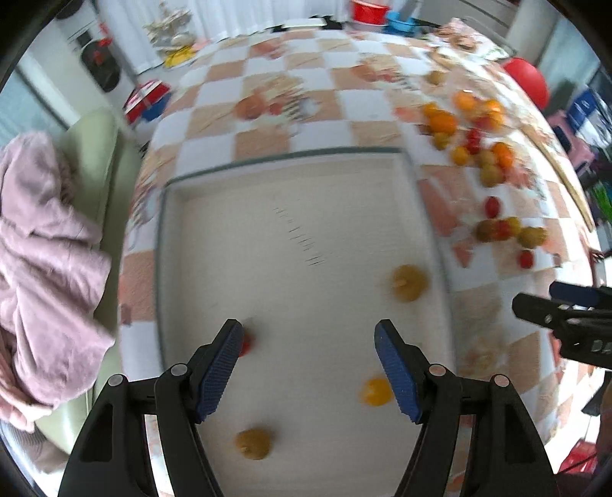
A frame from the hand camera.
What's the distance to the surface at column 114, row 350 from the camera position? About 39.5 centimetres.
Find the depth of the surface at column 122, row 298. About 17.8 centimetres.
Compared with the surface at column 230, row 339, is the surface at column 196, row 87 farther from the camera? Yes.
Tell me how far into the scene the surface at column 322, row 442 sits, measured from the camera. About 14.8 centimetres.
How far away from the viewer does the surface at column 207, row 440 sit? About 14.8 centimetres.
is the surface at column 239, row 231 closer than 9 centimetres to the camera No.
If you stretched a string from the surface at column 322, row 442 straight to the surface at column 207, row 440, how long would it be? About 10.0 centimetres.
